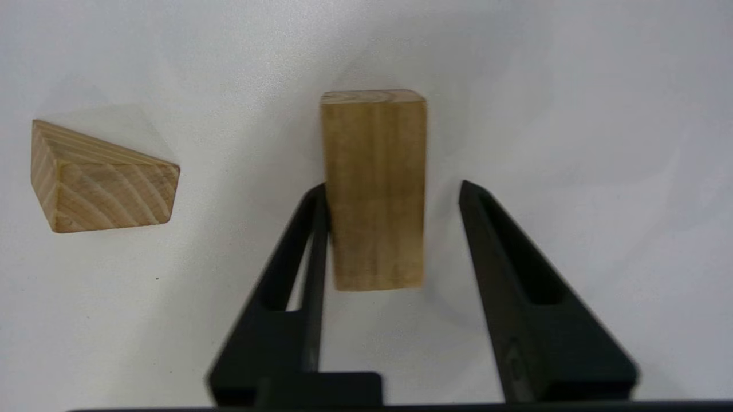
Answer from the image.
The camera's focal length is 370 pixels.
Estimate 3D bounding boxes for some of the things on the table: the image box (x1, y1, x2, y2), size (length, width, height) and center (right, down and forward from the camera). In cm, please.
1. triangular wooden block: [31, 120, 180, 233], [4.4, 2.5, 2.4], [-8.9, -0.7, 12.1] cm

